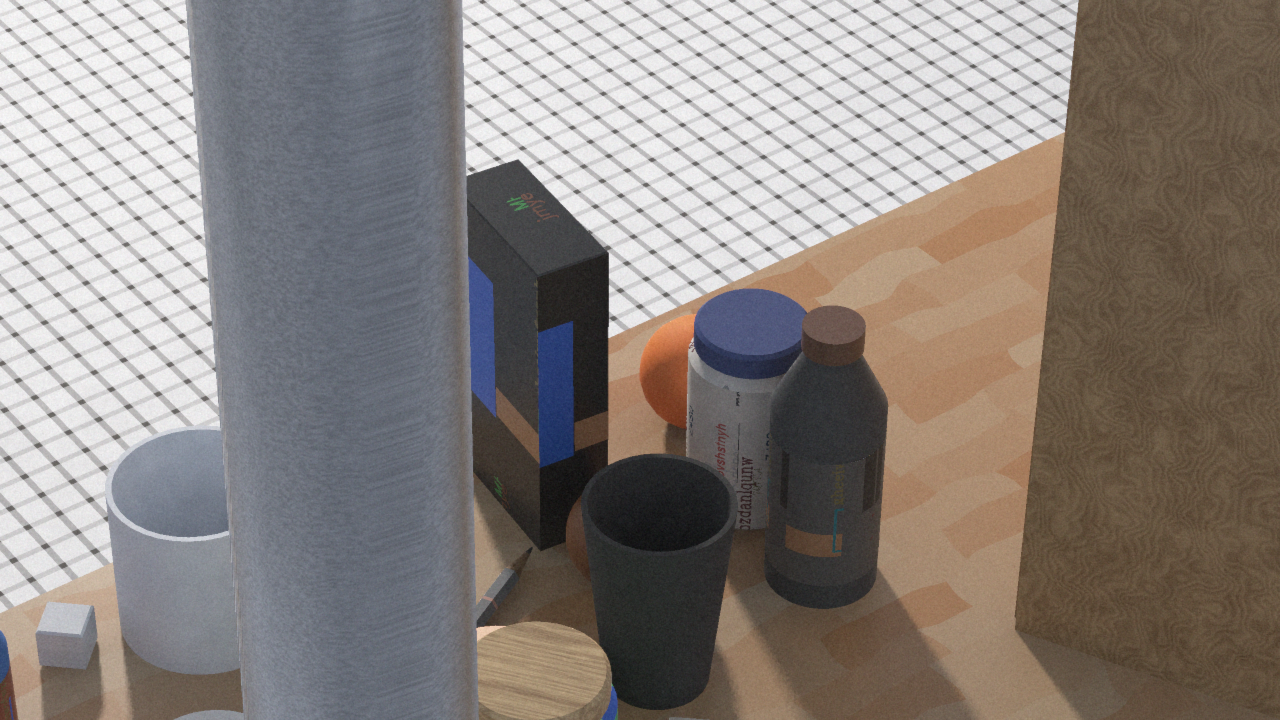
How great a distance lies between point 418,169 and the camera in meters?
0.94

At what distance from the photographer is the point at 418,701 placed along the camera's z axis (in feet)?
3.46

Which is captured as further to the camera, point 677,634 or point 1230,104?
point 677,634

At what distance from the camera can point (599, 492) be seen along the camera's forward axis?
5.270 feet

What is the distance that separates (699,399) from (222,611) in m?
0.26

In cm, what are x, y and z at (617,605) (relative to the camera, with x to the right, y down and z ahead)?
(-1.0, 11.4, 159.3)

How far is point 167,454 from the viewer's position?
1667 mm

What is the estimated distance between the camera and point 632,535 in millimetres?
1635

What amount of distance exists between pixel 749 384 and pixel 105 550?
1526 millimetres

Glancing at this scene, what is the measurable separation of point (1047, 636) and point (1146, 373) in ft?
0.59

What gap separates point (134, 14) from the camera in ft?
12.45

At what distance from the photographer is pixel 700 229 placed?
3488mm

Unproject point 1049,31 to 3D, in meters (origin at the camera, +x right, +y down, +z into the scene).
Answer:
(0.451, -0.361, 3.784)

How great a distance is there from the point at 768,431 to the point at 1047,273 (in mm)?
285

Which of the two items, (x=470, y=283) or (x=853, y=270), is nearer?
(x=470, y=283)

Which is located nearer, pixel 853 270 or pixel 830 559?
pixel 830 559

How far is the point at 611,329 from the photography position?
3.36 meters

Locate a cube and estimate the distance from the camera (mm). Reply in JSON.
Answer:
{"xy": [66, 635], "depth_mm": 1640}

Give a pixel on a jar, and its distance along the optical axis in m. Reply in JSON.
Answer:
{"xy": [739, 388], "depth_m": 1.675}
